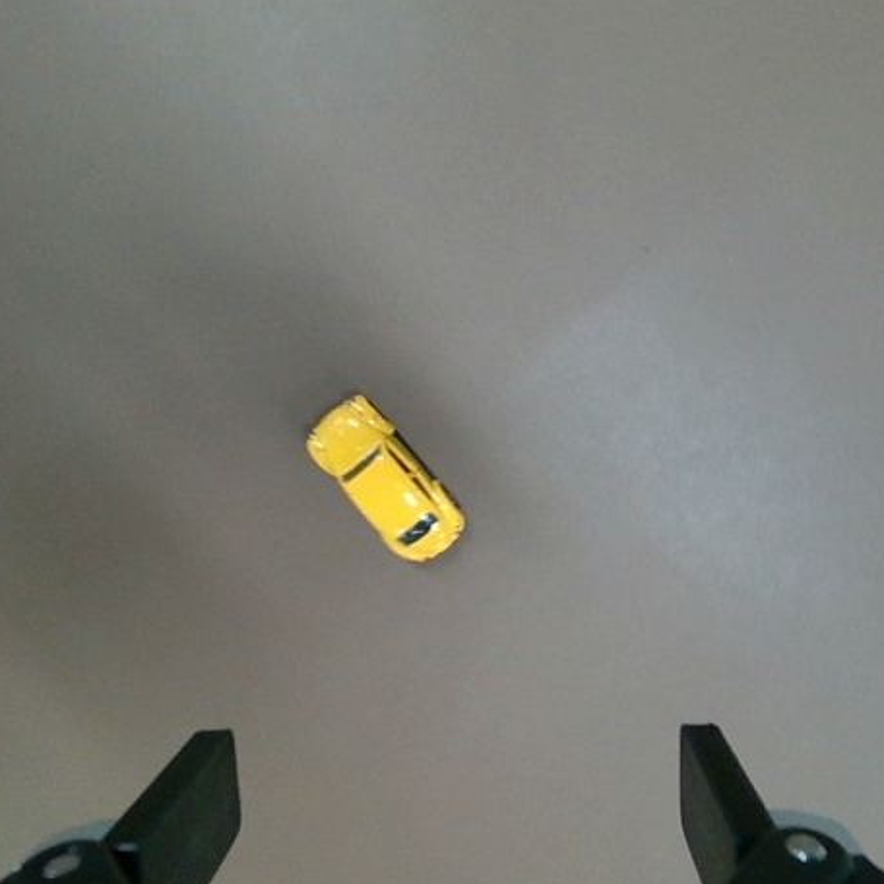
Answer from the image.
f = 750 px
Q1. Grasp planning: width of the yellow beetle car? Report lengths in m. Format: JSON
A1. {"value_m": 0.043}

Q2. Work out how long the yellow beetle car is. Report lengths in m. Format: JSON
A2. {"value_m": 0.102}

